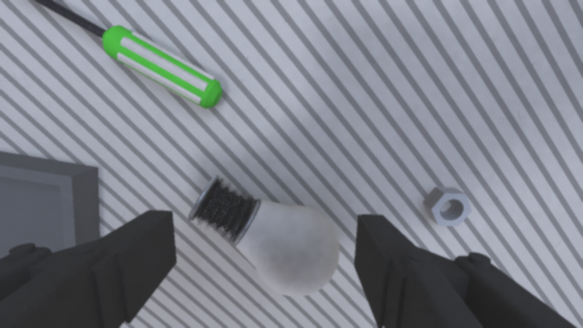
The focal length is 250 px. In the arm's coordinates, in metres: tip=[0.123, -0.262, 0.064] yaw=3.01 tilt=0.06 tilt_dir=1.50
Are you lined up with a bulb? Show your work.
Bulb: pixel (273, 238)
Where the gripper would land: (269, 216)
Gap right in the image ≈ 0.002 m
Gap up in the image ≈ -0.007 m
Image right, in the arm's axes = (cos(yaw), sin(yaw)) = (cos(3.01), sin(3.01)) = (-0.991, 0.131)
Image up, in the arm's axes = (-sin(yaw), cos(yaw)) = (-0.131, -0.991)
Move = gap right · image right + gap up · image up = 0.002 · (-0.991, 0.131) + (-0.007) · (-0.131, -0.991) = (-0.001, 0.007) m
Target = tip + move = (0.123, -0.262) + (-0.001, 0.007) = (0.122, -0.255) m
Length of the move = √((-0.001)² + 0.007²) = 0.007 m
Lined up (within 0.02 m)? 0.007 < 0.02, so yes
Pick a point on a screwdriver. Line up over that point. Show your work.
Screwdriver: pixel (149, 59)
Where the gripper would land: (269, 216)
Gap right in the image ≈ -0.054 m
Gap up in the image ≈ 0.068 m
Image right, in the arm's axes = (cos(yaw), sin(yaw)) = (cos(3.01), sin(3.01)) = (-0.991, 0.131)
Image up, in the arm's axes = (-sin(yaw), cos(yaw)) = (-0.131, -0.991)
Move = gap right · image right + gap up · image up = -0.054 · (-0.991, 0.131) + 0.068 · (-0.131, -0.991) = (0.045, -0.074) m
Target = tip + move = (0.123, -0.262) + (0.045, -0.074) = (0.168, -0.336) m
Length of the move = √(0.045² + (-0.074)²) = 0.087 m
Already lined up (within 0.02 m)? 0.087 ≥ 0.02, so no
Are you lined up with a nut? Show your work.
Nut: pixel (453, 211)
Where the gripper would land: (269, 216)
Gap right in the image ≈ 0.102 m
Gap up in the image ≈ -0.008 m
Image right, in the arm's axes = (cos(yaw), sin(yaw)) = (cos(3.01), sin(3.01)) = (-0.991, 0.131)
Image up, in the arm's axes = (-sin(yaw), cos(yaw)) = (-0.131, -0.991)
Move = gap right · image right + gap up · image up = 0.102 · (-0.991, 0.131) + (-0.008) · (-0.131, -0.991) = (-0.100, 0.021) m
Target = tip + move = (0.123, -0.262) + (-0.100, 0.021) = (0.023, -0.241) m
Length of the move = √((-0.100)² + 0.021²) = 0.102 m
Lined up (within 0.02 m)? 0.102 ≥ 0.02, so no
